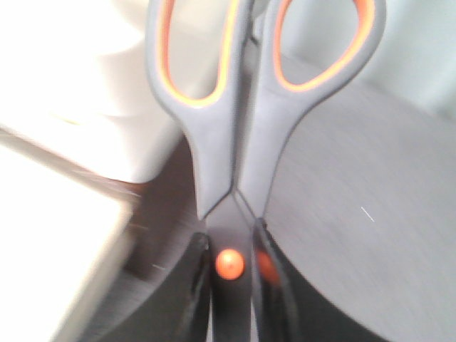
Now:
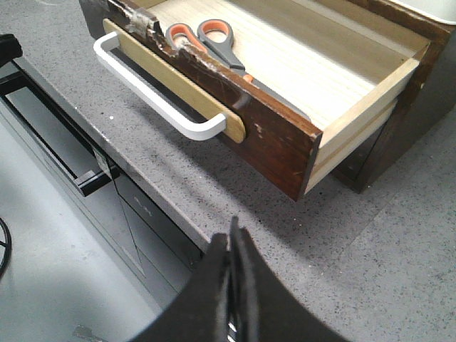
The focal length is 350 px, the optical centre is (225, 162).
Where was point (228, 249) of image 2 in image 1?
on the gripper
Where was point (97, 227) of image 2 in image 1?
out of view
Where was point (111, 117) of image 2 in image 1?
out of view
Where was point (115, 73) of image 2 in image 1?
out of view
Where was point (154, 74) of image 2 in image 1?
out of view
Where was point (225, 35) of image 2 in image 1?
out of view
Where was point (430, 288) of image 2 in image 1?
out of view
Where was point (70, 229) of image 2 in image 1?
out of view
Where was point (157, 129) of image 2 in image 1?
out of view
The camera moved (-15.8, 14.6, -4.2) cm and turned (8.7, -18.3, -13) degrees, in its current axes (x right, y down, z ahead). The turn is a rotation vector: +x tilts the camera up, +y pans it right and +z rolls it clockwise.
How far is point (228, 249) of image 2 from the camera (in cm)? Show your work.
Match in image 1: it moves with the camera, so can't triangulate
Depth by eye: about 10.2 cm
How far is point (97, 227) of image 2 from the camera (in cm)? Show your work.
Match in image 1: out of view, so can't triangulate
Depth by eye: about 133.1 cm
